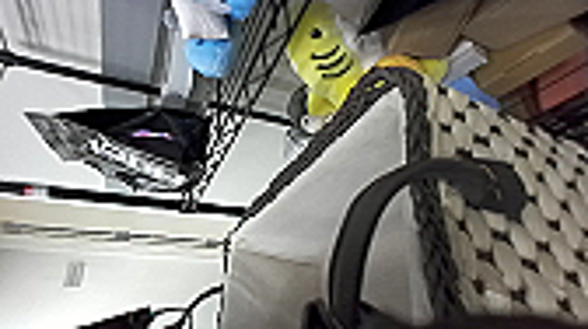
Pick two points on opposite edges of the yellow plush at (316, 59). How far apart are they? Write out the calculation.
Actual size: about 8.1 cm
Opposite edges: (296, 66), (346, 49)
Apparent size = sqrt((346 - 296)^2 + (66 - 49)^2) = 53 px
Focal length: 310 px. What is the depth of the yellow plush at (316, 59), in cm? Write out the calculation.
Distance from the camera = focal length * actual size / apparent size = 310 * 8.1 / 53 = 47.4 cm
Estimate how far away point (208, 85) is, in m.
0.567
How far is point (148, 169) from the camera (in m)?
0.551
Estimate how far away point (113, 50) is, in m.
0.726
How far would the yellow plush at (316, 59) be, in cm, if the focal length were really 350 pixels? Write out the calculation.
Distance from the camera = focal length * actual size / apparent size = 350 * 8.1 / 53 = 53.5 cm
